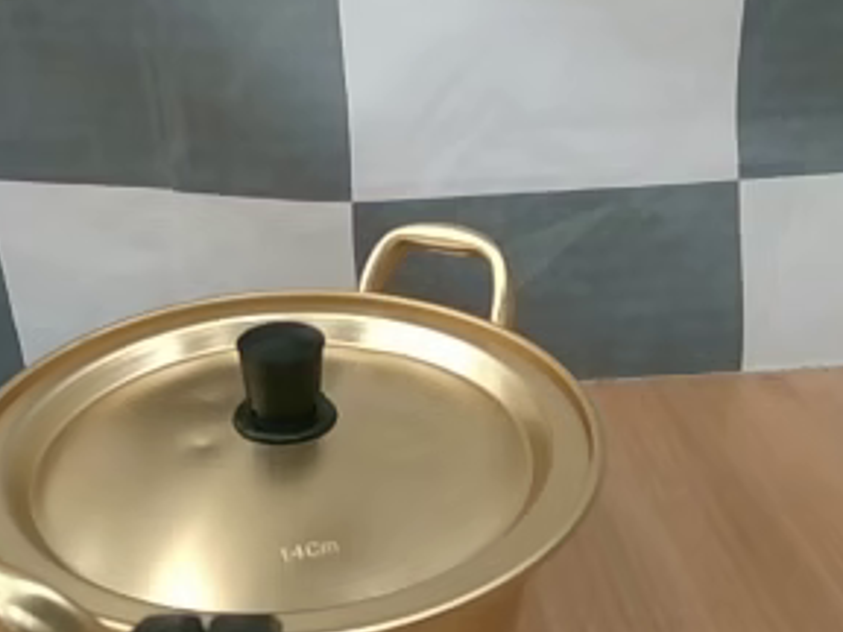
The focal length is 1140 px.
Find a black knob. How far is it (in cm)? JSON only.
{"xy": [285, 411], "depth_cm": 29.8}
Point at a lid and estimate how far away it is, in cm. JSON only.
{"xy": [335, 463], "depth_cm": 29.1}
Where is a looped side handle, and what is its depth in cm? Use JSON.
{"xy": [452, 241], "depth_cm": 37.1}
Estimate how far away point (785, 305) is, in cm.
46.4
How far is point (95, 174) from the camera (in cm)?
46.0
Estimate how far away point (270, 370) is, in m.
0.293
